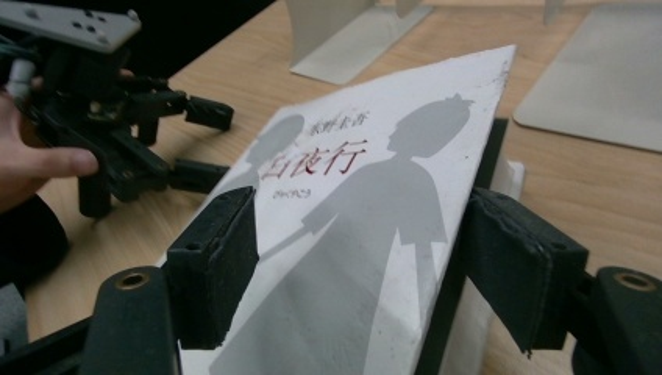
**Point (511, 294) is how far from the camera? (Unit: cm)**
7.0 cm.

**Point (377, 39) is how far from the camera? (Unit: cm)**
32.9 cm.

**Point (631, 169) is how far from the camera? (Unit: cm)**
15.3 cm.

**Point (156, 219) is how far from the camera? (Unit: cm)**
27.0 cm.

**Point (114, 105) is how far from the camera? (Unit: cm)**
24.7 cm.

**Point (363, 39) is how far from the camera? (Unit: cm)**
34.0 cm.

